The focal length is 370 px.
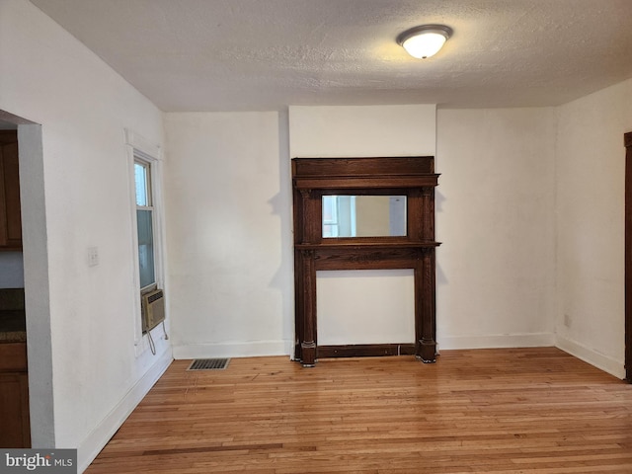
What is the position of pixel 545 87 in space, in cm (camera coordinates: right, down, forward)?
(203, -133, 329)

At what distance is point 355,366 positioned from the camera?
3.63m

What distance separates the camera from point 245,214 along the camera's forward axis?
3.91 metres

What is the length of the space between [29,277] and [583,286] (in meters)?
4.52

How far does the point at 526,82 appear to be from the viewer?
3.15 meters

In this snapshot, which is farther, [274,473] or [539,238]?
[539,238]

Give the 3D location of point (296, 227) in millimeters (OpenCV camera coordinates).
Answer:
(-195, -95, 3756)

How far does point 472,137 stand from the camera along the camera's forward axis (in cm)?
395

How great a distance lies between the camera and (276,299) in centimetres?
397

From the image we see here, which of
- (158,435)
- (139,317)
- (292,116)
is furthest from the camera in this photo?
(292,116)

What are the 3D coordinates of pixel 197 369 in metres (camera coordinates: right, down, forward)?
(-1.16, 1.30, 3.65)

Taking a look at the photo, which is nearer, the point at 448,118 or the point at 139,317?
the point at 139,317

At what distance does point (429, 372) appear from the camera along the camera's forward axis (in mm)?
3461

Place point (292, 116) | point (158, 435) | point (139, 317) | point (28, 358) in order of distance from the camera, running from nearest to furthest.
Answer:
point (28, 358) < point (158, 435) < point (139, 317) < point (292, 116)

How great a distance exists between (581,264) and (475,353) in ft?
4.51

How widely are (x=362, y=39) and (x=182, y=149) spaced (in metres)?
2.30

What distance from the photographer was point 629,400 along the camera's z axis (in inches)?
115

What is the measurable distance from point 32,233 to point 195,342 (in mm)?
2317

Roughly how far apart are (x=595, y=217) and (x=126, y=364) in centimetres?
431

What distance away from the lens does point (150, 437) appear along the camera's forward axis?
254cm

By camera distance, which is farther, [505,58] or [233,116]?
[233,116]

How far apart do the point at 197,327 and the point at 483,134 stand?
3668mm

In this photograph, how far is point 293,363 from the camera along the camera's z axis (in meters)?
3.75
